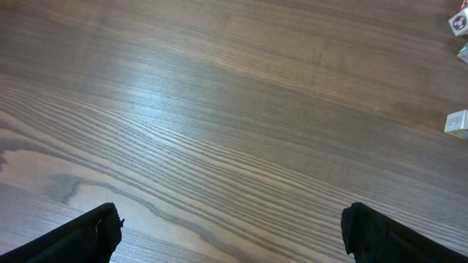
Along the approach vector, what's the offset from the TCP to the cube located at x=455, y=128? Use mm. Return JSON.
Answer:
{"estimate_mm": 241}
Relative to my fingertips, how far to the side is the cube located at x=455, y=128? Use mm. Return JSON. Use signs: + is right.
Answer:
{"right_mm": 324}
